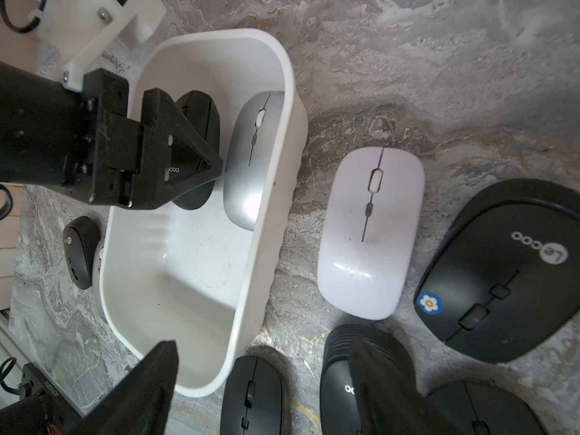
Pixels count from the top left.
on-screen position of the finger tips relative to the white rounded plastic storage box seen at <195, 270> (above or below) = below
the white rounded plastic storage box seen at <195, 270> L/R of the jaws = left
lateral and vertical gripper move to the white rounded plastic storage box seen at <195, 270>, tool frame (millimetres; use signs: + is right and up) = [-76, -78]
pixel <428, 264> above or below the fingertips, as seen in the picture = above
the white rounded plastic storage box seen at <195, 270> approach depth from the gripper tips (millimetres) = 145
